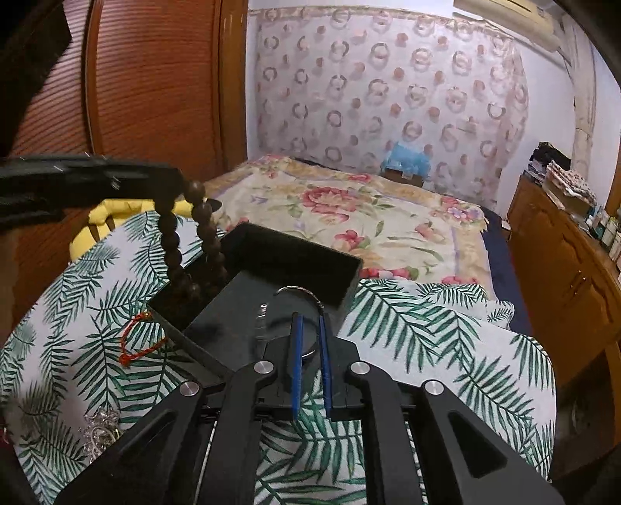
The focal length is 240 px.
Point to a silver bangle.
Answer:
(299, 289)

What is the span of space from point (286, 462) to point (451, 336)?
18.5 centimetres

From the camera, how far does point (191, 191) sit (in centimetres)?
11.5

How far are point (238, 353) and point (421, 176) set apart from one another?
1.826 metres

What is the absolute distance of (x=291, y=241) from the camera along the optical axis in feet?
0.703

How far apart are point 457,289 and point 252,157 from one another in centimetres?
227.8

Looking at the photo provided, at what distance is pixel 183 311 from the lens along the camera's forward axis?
187 millimetres

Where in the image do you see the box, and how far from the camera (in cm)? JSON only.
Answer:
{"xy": [295, 264], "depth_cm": 22.3}

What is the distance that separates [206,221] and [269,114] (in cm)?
221.6

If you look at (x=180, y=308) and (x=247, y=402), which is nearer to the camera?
(x=247, y=402)

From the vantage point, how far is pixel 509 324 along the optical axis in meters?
0.479

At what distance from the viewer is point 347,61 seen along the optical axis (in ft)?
4.483

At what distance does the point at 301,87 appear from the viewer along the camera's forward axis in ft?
5.348

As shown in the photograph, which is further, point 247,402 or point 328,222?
point 328,222

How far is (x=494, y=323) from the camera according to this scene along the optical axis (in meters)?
0.456

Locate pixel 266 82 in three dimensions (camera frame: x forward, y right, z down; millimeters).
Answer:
(1681, -380, -1611)

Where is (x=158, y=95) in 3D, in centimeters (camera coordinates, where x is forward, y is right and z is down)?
(69.2, -65.0, -71.9)

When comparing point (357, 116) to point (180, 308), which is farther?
point (357, 116)

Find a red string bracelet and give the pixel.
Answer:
(136, 338)

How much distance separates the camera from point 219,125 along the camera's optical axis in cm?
111.2
